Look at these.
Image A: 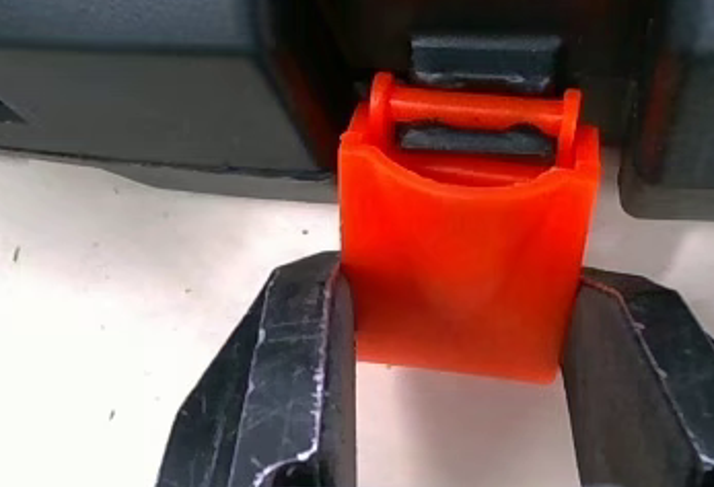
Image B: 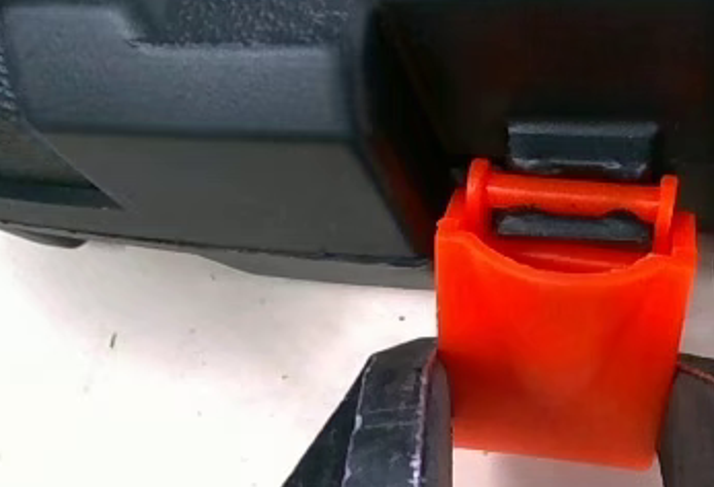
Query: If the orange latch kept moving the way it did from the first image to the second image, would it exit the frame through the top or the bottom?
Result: the bottom
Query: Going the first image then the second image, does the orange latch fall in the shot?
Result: yes
